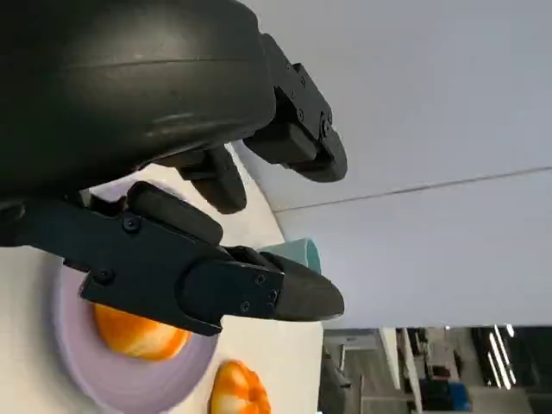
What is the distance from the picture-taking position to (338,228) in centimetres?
66.4

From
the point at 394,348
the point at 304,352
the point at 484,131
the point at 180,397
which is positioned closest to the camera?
the point at 180,397

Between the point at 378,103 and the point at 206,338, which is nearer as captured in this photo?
the point at 206,338

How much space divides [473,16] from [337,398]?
6.271 ft

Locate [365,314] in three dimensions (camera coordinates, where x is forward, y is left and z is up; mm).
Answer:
(819, -204, -257)

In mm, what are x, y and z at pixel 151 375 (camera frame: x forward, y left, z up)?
(306, 117, -153)

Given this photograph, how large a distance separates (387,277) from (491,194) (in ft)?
0.885

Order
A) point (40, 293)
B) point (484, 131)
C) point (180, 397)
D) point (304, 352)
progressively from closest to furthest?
point (40, 293) < point (180, 397) < point (484, 131) < point (304, 352)

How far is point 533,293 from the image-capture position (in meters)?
0.646

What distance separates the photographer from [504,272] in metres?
0.631

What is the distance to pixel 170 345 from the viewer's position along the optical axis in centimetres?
27.8

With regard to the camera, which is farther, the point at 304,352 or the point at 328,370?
the point at 328,370

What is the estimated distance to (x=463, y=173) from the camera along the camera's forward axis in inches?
20.74

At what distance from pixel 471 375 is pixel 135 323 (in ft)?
12.369

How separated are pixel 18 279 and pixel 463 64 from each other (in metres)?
0.512

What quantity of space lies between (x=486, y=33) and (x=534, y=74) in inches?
3.22

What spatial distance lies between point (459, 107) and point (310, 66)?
8.43 inches

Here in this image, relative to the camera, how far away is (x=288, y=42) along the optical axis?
46.6 cm

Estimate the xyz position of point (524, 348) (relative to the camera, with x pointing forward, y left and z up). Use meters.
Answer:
(3.081, -2.242, -1.288)

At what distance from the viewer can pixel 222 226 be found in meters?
0.493

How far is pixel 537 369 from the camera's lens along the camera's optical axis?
301.8 cm

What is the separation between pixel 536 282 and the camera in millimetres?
626

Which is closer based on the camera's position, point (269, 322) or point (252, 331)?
point (252, 331)
